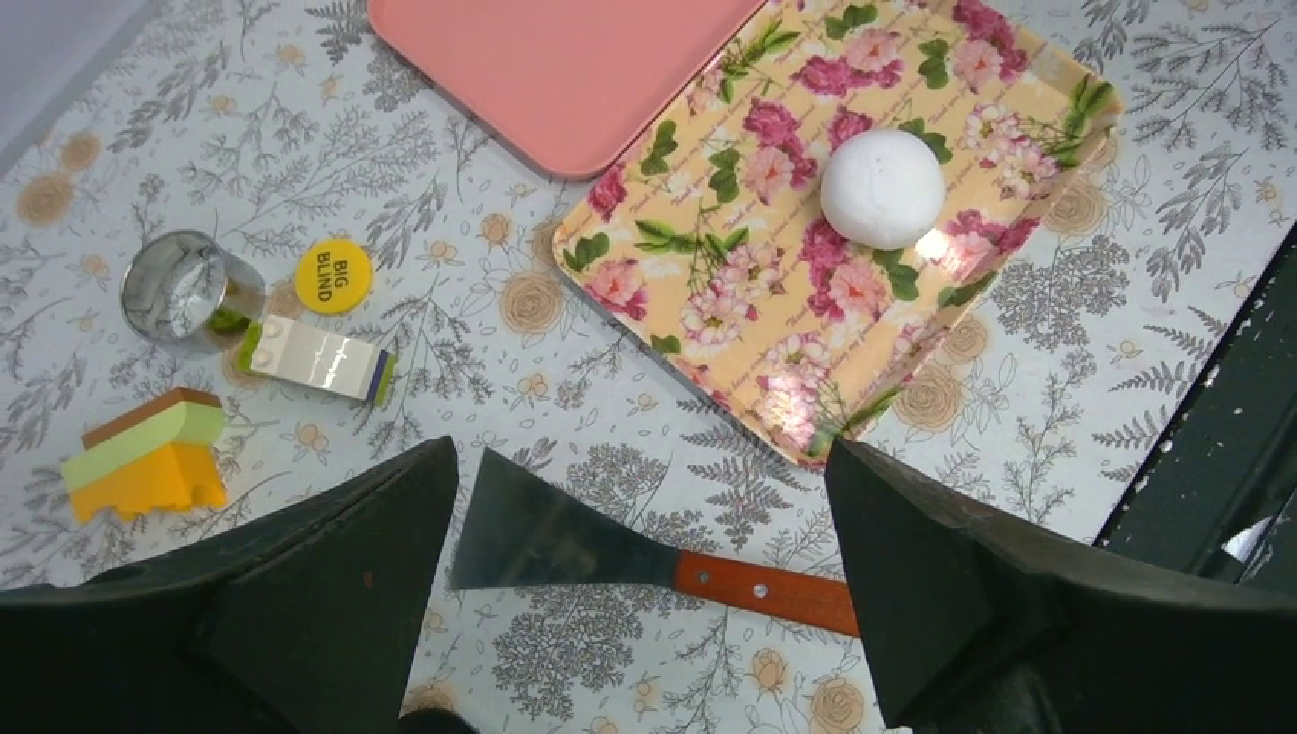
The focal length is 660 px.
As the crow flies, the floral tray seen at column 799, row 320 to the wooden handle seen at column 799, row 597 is 15.3 cm.
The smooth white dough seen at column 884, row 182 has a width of 6.6 cm.
